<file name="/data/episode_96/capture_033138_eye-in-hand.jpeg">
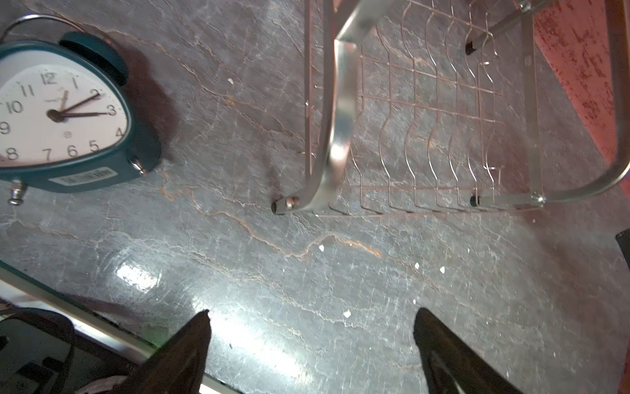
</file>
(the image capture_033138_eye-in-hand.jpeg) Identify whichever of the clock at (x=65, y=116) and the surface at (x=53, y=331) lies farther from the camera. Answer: The surface at (x=53, y=331)
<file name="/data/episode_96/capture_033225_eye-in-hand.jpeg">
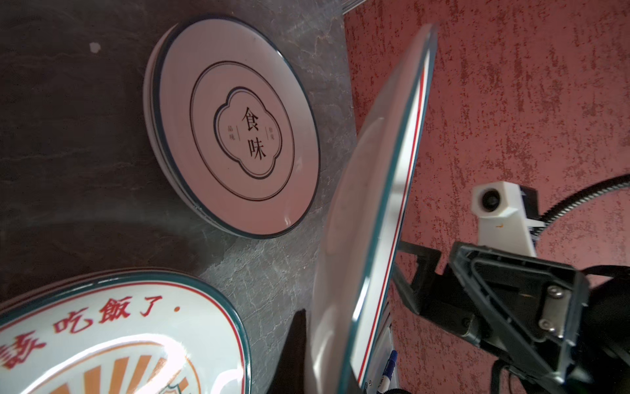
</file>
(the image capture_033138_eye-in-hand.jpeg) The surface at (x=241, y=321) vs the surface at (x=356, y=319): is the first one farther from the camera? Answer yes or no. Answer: No
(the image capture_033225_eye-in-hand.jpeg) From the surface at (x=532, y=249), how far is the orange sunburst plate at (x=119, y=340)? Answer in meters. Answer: 0.295m
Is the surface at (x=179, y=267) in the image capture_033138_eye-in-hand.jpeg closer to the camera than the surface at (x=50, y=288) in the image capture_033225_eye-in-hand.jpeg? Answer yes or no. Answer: No
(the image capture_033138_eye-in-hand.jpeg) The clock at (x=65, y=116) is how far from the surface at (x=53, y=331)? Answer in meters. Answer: 0.148m
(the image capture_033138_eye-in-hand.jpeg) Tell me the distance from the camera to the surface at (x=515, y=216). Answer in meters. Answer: 0.382m
